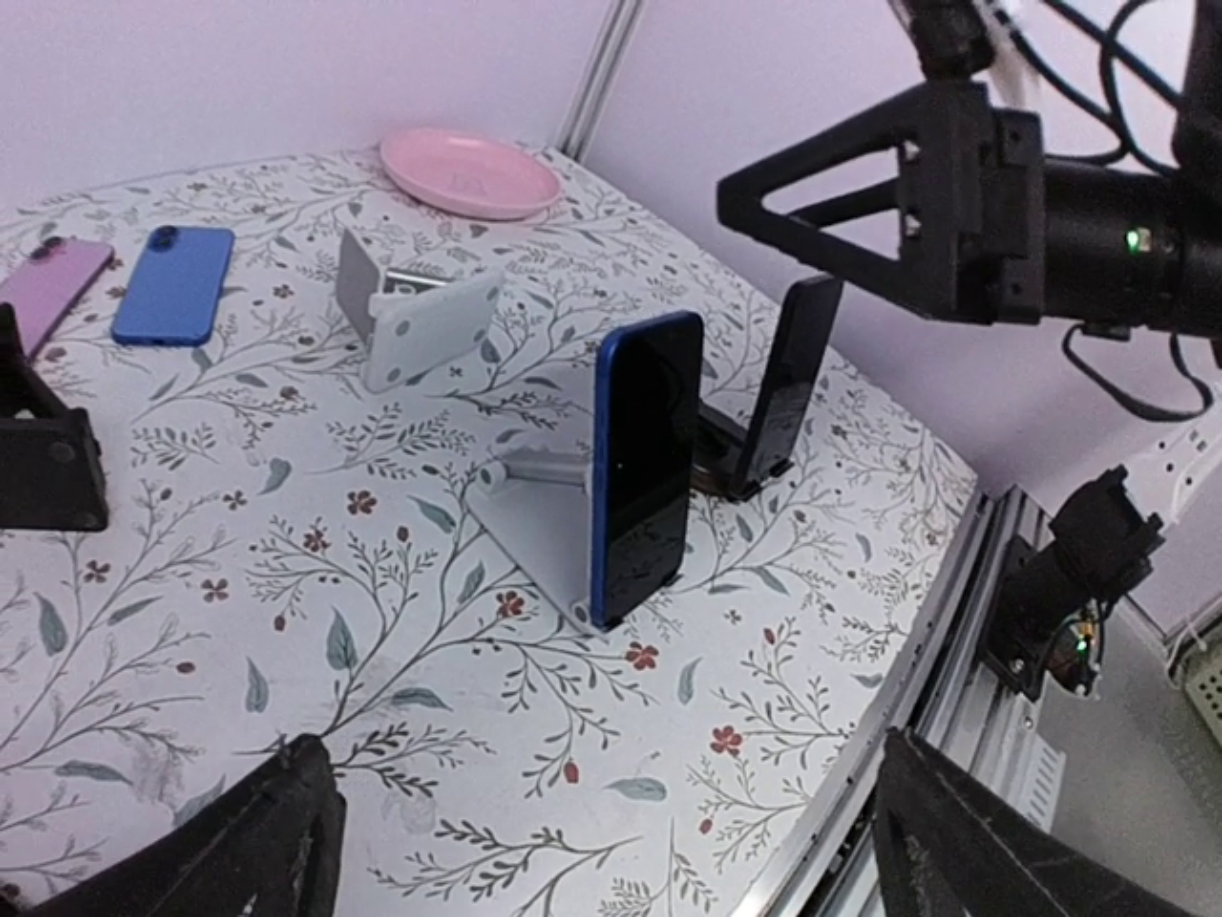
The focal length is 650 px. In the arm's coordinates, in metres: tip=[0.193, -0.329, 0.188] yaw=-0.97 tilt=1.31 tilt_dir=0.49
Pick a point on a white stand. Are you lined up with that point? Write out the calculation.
White stand: pixel (417, 323)
Where the gripper would land, going straight down: (432, 903)
Offset right in the picture ≈ -0.069 m
Offset up in the picture ≈ 0.291 m
Picture right, in the arm's axes = (cos(yaw), sin(yaw)) = (cos(-0.97), sin(-0.97)) = (0.565, -0.825)
Picture up, in the arm's axes = (-sin(yaw), cos(yaw)) = (0.825, 0.565)
Move = offset right · picture right + offset up · picture up = -0.069 · (0.565, -0.825) + 0.291 · (0.825, 0.565) = (0.201, 0.221) m
Target = tip + move = (0.193, -0.329) + (0.201, 0.221) = (0.394, -0.108) m
Distance to move = √(0.201² + 0.221²) = 0.299 m
Lined up (within 0.02 m)? 0.299 ≥ 0.02, so no
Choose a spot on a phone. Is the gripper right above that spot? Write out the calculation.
Phone: pixel (167, 310)
Where the gripper would land, going straight down: (432, 903)
Offset right in the picture ≈ -0.245 m
Offset up in the picture ≈ 0.295 m
Picture right, in the arm's axes = (cos(yaw), sin(yaw)) = (cos(-0.97), sin(-0.97)) = (0.565, -0.825)
Picture up, in the arm's axes = (-sin(yaw), cos(yaw)) = (0.825, 0.565)
Move = offset right · picture right + offset up · picture up = -0.245 · (0.565, -0.825) + 0.295 · (0.825, 0.565) = (0.105, 0.369) m
Target = tip + move = (0.193, -0.329) + (0.105, 0.369) = (0.298, 0.040) m
Distance to move = √(0.105² + 0.369²) = 0.384 m
Lined up (within 0.02 m)? 0.384 ≥ 0.02, so no
